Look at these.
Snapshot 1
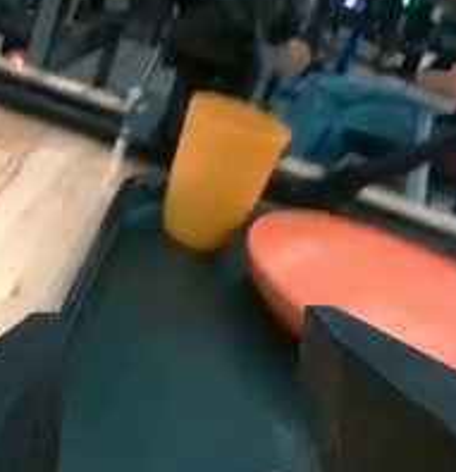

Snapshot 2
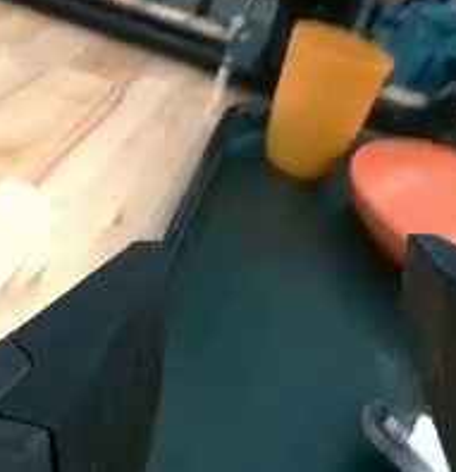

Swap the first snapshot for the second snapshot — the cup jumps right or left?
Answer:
right
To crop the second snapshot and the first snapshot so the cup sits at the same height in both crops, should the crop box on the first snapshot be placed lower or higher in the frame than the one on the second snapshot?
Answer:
lower
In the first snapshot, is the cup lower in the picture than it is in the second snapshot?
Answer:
yes
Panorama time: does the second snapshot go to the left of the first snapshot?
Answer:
yes
